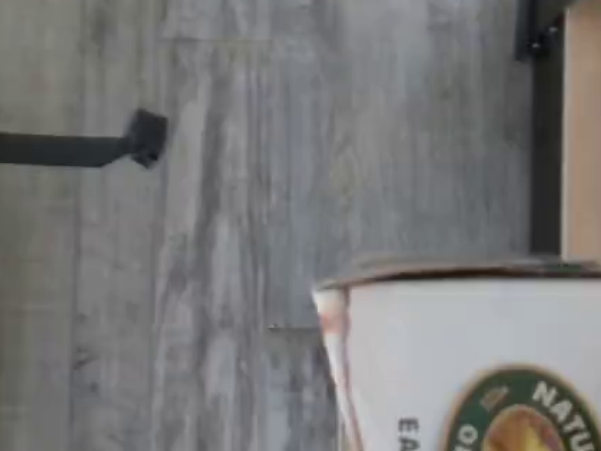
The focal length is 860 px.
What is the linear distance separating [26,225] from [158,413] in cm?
13.9

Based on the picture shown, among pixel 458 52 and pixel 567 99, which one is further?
pixel 458 52

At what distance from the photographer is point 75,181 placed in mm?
538

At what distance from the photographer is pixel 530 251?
0.53m

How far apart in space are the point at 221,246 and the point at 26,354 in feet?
0.43

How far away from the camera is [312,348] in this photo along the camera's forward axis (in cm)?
53.1

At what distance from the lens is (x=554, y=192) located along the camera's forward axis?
18.63 inches

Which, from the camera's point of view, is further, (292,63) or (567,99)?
(292,63)

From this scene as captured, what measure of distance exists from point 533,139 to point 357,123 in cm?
11.0

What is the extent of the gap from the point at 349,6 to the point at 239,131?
10.5cm

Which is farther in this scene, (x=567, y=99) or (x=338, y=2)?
(x=338, y=2)

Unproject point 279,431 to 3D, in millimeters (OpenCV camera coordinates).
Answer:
(-12, 125, 528)

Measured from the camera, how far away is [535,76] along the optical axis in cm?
53.0

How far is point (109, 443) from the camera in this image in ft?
1.74

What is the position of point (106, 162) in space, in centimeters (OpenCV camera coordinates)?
(-11.9, -3.9, 53.8)

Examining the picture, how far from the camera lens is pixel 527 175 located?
1.759 feet

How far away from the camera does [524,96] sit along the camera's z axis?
539 millimetres

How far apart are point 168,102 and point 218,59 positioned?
0.135 feet

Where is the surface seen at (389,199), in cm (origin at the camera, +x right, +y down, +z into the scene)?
(5.6, -1.6, 53.5)

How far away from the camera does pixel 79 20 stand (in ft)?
1.78

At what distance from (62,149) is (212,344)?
15.1 centimetres
